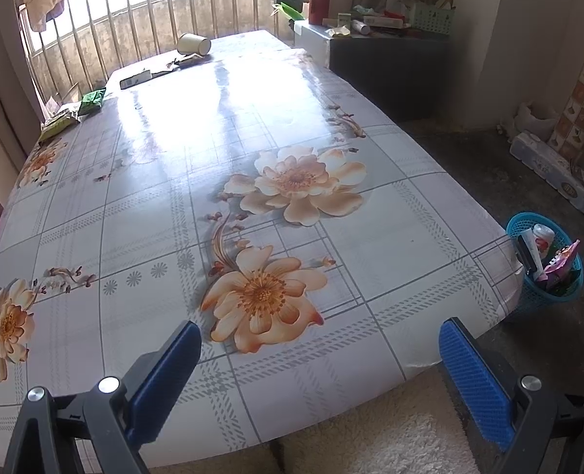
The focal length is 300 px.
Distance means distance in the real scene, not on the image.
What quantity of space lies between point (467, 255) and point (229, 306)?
193 mm

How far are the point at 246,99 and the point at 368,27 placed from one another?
2.554ft

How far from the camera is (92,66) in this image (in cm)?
163.4

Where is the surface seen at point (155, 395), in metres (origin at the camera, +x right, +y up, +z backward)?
(-0.041, -0.046, -0.072)

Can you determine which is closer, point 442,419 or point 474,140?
point 442,419

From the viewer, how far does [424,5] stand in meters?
0.84

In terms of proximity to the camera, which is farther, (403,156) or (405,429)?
(403,156)

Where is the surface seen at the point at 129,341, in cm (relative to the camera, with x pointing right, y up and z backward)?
(-12.5, -7.7, -19.2)

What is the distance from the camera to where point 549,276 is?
0.43 metres

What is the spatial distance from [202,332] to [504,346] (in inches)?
30.05

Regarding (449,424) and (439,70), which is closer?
(449,424)

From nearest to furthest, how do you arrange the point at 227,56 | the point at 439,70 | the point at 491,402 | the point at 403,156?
the point at 491,402
the point at 403,156
the point at 227,56
the point at 439,70

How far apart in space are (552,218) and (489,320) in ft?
3.60

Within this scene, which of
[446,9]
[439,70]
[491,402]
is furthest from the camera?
[439,70]

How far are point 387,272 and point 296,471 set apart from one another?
0.579 ft

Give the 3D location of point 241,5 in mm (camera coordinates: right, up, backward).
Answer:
(-417, 1674, -1670)

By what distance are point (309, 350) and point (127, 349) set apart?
0.14m

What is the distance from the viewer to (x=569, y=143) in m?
0.88

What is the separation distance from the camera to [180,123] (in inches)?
14.68

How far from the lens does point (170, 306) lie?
0.21 metres

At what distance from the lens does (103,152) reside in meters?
0.35

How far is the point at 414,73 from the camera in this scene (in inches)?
40.13

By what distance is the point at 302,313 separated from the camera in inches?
7.94
